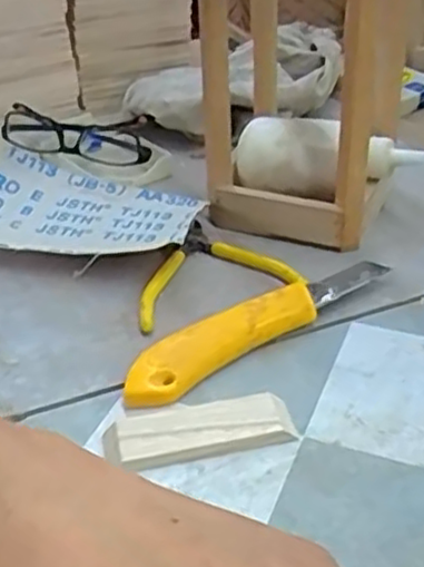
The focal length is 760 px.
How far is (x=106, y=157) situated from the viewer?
2.164 ft

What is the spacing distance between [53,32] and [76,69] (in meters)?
0.04

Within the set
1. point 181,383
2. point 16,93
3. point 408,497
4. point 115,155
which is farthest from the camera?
point 16,93

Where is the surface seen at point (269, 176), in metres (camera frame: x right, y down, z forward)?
(0.043, -0.079, 0.556)

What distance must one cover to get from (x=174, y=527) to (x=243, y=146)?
407 millimetres

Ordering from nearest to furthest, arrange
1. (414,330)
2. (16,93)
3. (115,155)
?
(414,330), (115,155), (16,93)

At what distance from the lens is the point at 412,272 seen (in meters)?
0.52

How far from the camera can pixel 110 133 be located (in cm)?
66.1

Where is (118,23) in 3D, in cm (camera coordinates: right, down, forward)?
(-9.6, -26.8, 77.2)

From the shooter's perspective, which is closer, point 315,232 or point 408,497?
point 408,497

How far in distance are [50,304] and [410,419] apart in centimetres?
23.9

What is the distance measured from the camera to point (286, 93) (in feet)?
2.27

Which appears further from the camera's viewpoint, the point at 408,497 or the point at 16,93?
the point at 16,93

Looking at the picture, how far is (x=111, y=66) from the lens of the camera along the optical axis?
2.570ft

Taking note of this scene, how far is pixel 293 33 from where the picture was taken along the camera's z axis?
31.82 inches

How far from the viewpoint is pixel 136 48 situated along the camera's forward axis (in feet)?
2.60

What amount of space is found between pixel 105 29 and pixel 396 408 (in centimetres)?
52.5

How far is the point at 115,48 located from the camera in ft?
2.56

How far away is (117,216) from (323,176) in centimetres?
15.2

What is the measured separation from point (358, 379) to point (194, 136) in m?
0.32

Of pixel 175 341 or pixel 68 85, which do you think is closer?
pixel 175 341

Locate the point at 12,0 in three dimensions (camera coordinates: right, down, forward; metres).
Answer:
(-0.192, -0.272, 0.720)

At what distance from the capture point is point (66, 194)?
57.2cm
